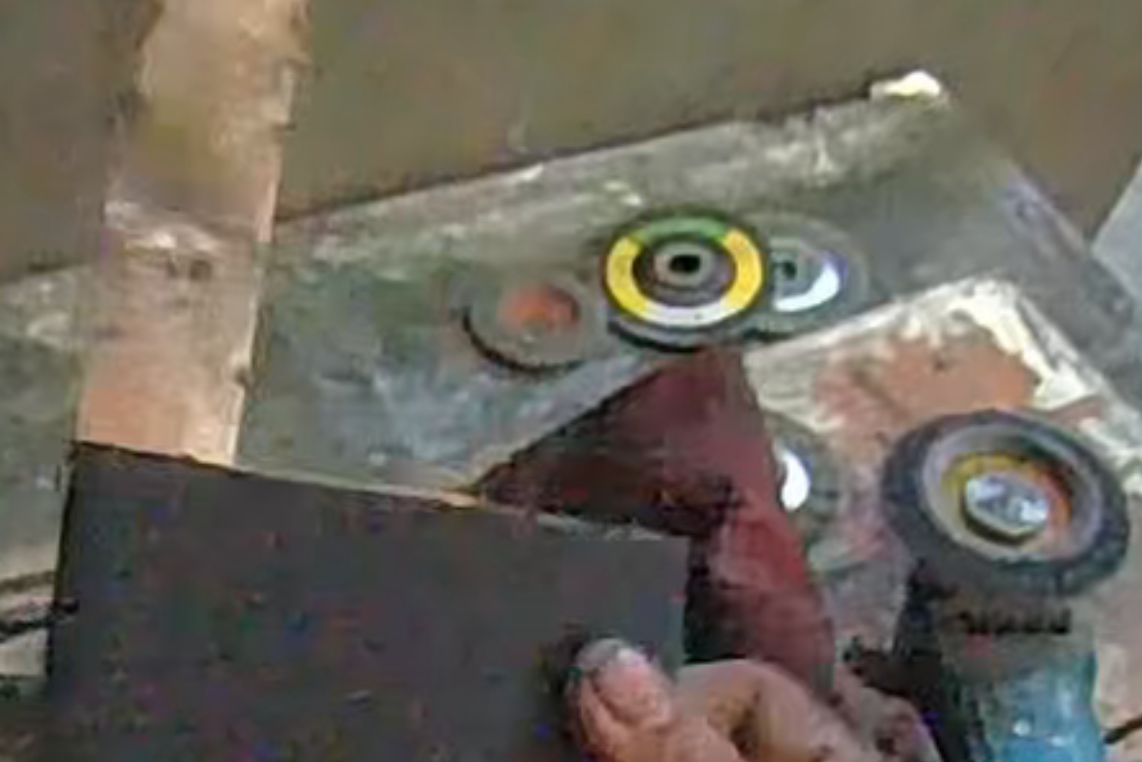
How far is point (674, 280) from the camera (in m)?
0.940
